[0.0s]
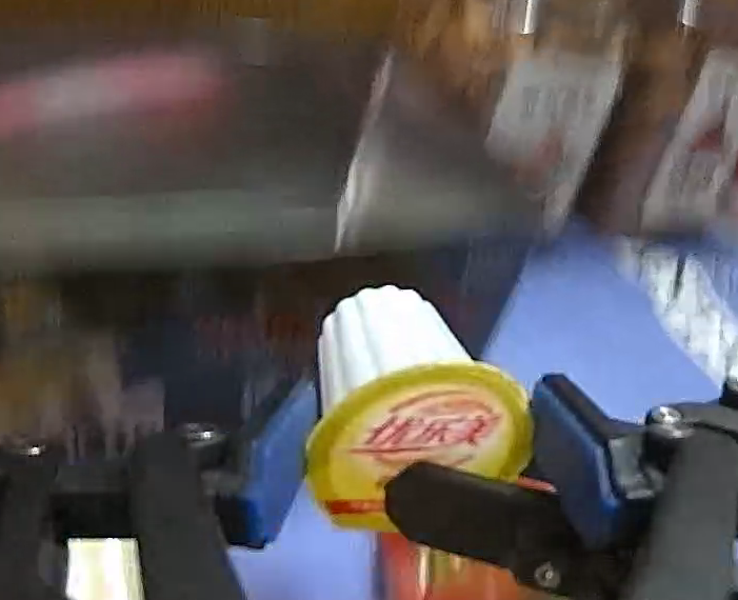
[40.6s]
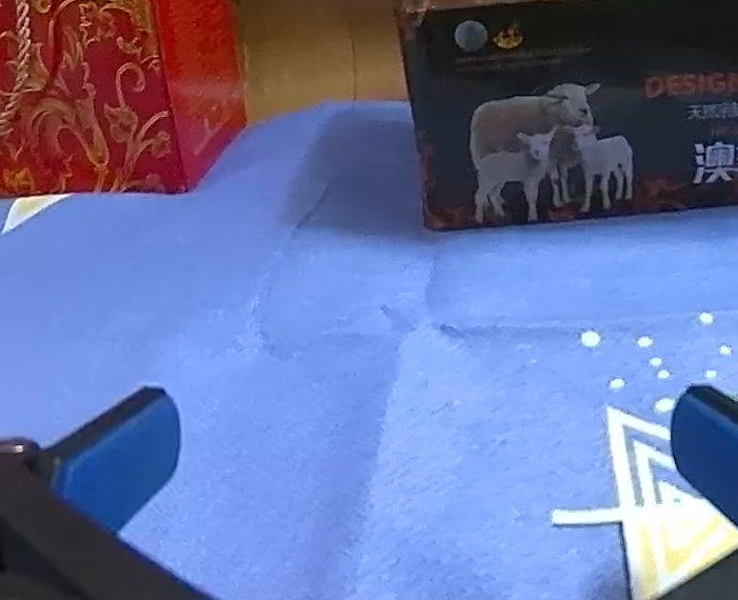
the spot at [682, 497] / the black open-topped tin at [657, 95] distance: 15.3 cm
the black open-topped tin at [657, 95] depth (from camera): 25.7 cm
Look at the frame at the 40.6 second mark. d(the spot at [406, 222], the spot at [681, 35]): 12.3 cm
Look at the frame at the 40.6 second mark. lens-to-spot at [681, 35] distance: 24.5 cm
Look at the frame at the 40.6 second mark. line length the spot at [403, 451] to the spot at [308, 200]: 15.1 cm
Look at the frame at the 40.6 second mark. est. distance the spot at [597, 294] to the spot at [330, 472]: 10.1 cm
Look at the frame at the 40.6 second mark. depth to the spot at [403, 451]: 19.1 cm
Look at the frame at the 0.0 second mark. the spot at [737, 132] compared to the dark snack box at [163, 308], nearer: the dark snack box at [163, 308]
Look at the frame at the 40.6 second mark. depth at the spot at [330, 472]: 19.0 cm
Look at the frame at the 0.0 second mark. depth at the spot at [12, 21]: 30.7 cm
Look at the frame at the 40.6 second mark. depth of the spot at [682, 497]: 16.5 cm
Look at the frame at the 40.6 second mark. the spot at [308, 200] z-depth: 31.7 cm
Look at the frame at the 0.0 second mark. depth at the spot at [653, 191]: 38.5 cm
